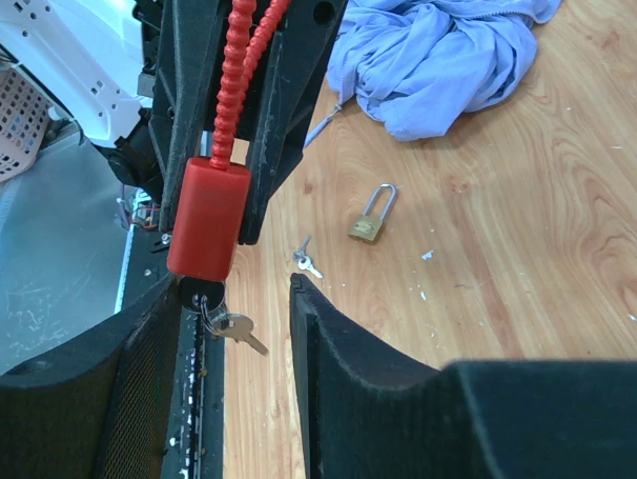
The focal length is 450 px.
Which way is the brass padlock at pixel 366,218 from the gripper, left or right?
From what I can see, right.

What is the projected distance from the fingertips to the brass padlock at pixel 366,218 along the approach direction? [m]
0.235 m forward.

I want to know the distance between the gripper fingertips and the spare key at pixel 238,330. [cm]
Close to 1.5 cm.

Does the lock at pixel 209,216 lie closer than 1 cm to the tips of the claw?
No

